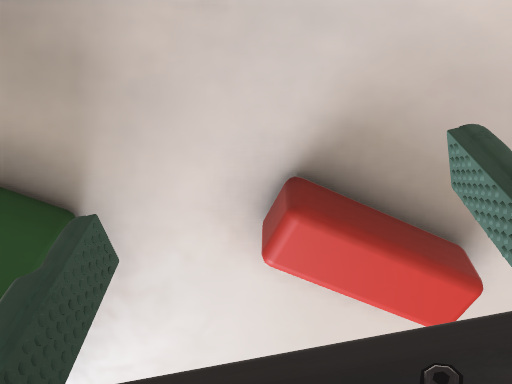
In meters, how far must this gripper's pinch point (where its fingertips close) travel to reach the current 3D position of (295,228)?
0.108

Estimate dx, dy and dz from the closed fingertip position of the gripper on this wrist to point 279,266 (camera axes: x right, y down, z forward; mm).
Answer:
(9, 40, 120)

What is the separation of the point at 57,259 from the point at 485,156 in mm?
118

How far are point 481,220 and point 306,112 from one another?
0.523 ft

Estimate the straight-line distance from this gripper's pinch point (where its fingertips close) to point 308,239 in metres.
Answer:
0.114

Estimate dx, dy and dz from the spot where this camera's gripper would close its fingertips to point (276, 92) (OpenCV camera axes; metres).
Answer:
(0.007, -0.058, 0.114)

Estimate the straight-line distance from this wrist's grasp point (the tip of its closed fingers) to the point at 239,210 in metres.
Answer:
0.155

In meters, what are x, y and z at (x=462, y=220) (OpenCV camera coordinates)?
(0.132, 0.018, 0.306)

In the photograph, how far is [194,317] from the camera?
0.355 meters

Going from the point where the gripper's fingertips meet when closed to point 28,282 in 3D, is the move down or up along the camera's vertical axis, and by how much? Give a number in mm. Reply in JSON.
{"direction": "down", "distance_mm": 21}

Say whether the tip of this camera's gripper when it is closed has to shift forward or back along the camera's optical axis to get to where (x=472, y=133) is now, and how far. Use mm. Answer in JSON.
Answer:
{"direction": "back", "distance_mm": 20}

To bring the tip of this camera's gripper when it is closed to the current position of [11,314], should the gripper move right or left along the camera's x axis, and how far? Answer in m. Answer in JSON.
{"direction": "left", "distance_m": 0.063}

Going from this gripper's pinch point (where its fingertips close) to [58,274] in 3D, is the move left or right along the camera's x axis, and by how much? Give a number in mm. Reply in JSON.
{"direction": "left", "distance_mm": 57}

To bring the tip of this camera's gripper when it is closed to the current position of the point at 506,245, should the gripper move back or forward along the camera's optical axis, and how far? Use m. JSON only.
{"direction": "back", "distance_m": 0.040}

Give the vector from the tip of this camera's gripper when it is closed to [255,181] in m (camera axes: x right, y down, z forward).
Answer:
(-0.005, -0.009, 0.143)

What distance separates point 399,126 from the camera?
275 mm

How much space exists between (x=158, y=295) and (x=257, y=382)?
0.296 m

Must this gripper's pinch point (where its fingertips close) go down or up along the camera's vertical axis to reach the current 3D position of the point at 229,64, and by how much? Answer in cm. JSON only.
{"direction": "up", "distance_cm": 7.2}

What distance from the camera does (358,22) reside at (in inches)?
9.72

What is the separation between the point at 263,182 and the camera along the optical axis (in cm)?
29.6
